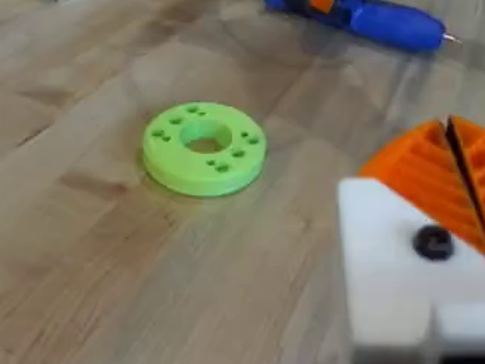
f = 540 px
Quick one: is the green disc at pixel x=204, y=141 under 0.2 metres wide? Yes
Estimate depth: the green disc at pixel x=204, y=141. 41.4 centimetres
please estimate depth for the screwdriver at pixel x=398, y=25 57.1 centimetres
